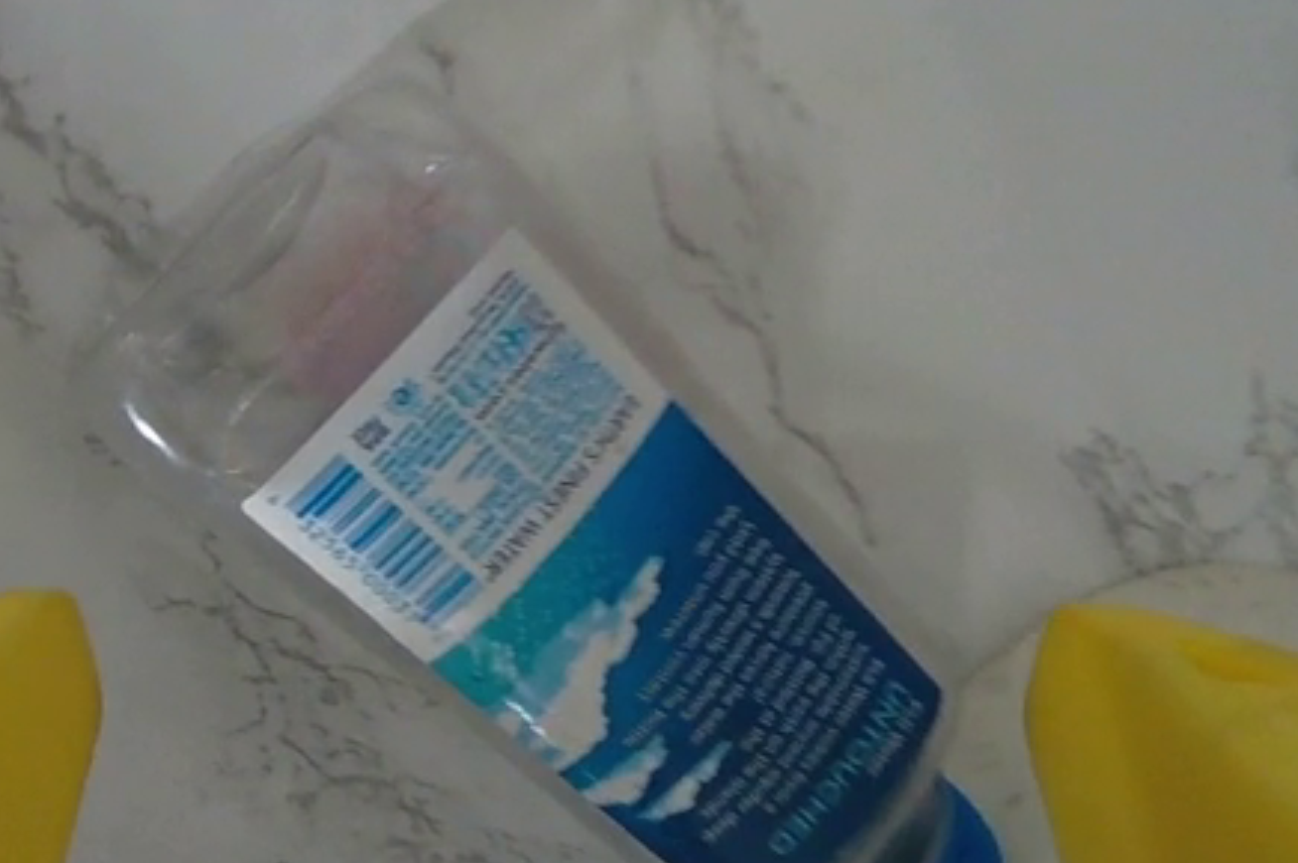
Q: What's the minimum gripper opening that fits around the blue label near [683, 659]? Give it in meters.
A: It measures about 0.040m.
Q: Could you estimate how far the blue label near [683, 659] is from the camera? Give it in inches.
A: I'd say 5.3in.
